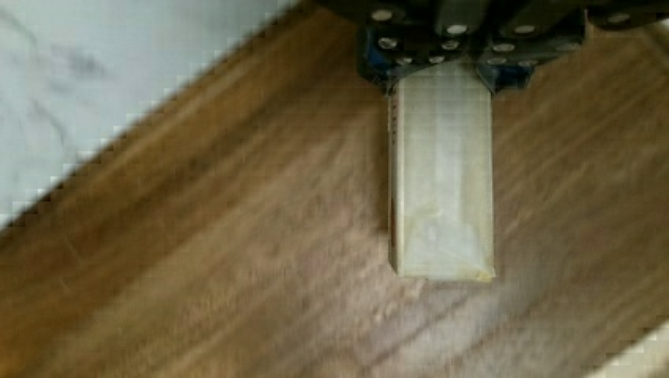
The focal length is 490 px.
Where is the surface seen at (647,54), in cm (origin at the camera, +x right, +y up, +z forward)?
(14.0, 6.0, 22.3)

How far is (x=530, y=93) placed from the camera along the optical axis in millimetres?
227

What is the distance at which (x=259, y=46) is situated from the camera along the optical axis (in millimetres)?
242

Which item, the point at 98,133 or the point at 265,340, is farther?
the point at 98,133

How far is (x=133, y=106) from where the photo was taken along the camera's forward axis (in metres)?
0.259

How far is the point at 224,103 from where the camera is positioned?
0.790ft

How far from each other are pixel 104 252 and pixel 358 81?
0.151 meters

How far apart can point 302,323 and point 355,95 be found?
0.113 metres

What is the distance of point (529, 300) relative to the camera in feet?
0.734

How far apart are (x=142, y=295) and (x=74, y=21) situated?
15.5 cm

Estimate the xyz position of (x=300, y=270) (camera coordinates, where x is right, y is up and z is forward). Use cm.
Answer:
(-2.0, -4.1, 23.4)

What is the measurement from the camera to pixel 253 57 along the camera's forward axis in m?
0.241

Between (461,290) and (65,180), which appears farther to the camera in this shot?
(65,180)

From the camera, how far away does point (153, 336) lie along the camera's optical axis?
0.786 feet

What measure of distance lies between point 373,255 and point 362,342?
0.041 metres

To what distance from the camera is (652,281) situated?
219mm

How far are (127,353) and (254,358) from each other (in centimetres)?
6.4

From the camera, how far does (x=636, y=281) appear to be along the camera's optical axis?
22.0cm

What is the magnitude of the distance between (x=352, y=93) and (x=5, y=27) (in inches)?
7.98

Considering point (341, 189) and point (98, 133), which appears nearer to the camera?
point (341, 189)

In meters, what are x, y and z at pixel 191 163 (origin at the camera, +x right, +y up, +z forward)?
(-0.074, 0.010, 0.240)
